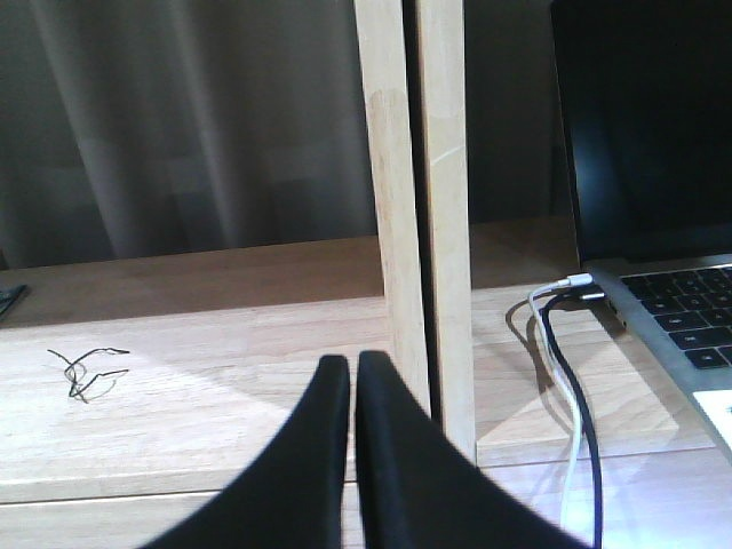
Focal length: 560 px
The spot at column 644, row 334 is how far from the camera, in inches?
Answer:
Approximately 14.6 in
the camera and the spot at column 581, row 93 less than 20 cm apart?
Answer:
No
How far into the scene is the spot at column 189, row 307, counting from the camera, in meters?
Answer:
Approximately 0.500 m
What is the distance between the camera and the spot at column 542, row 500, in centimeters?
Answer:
Approximately 33.8 cm
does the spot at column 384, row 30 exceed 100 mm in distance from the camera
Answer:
Yes
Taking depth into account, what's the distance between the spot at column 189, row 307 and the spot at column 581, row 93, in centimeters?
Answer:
Approximately 37.6 cm
